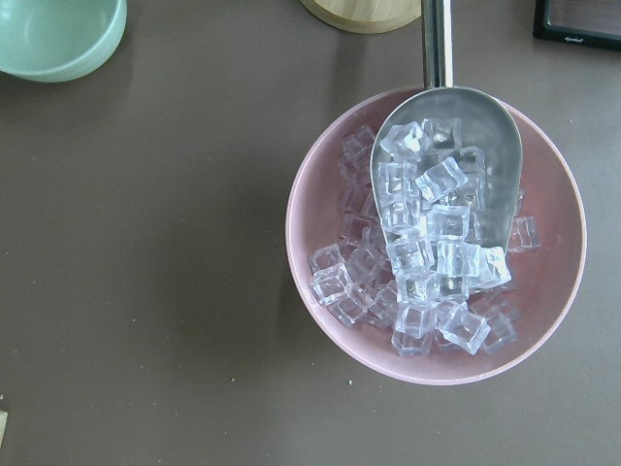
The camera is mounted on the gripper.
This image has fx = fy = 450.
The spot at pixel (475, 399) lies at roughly 14.9 in from the camera.
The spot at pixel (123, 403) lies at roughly 14.7 in from the camera.
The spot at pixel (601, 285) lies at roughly 15.5 in from the camera.
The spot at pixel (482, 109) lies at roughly 11.5 in from the camera.
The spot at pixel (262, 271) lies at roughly 15.2 in from the camera.
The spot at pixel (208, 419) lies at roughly 14.7 in from the camera.
